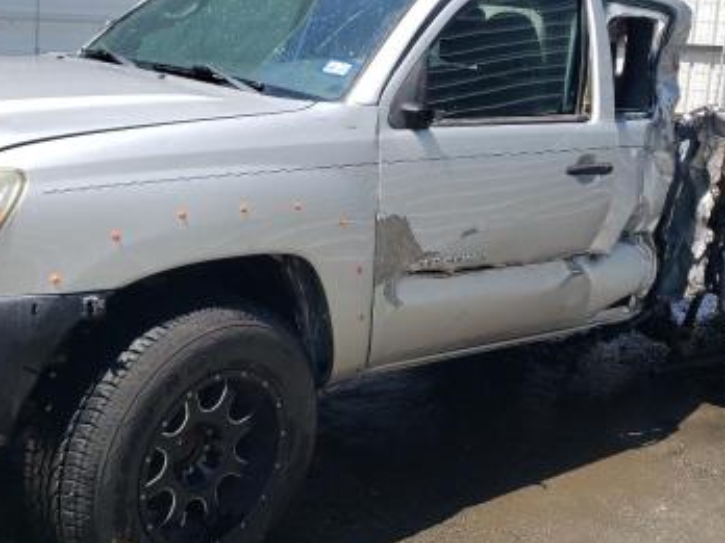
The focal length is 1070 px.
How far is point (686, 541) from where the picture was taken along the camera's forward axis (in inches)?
152

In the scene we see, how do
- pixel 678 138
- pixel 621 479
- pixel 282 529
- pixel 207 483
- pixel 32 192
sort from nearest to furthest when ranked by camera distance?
pixel 32 192 < pixel 207 483 < pixel 282 529 < pixel 621 479 < pixel 678 138

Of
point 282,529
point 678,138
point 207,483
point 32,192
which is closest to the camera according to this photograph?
point 32,192

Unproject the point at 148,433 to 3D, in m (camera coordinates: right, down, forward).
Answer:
(-0.57, 0.44, 2.85)

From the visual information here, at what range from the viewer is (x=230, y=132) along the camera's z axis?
305 cm

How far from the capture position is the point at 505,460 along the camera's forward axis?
14.7 ft

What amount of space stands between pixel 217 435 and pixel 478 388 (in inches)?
95.6

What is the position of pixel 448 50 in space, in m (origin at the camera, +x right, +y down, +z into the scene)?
(0.30, -0.78, 3.78)

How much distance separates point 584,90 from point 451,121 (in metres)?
0.90

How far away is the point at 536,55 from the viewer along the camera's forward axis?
420 cm

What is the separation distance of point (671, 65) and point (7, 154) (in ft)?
11.1

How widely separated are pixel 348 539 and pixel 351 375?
57 cm

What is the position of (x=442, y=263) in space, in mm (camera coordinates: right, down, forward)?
(274, -29, 3713)

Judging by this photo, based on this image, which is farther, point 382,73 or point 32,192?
point 382,73

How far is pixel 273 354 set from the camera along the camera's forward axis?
3.13 m

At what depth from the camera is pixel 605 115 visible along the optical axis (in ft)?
14.3

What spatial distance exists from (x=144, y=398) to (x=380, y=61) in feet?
4.56

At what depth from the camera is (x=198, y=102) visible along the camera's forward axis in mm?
3208

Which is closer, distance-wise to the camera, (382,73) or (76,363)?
(76,363)

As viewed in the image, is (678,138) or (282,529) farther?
(678,138)

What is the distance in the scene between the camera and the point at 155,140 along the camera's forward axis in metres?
2.88

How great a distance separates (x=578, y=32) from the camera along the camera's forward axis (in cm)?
436

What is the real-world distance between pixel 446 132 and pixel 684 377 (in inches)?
109
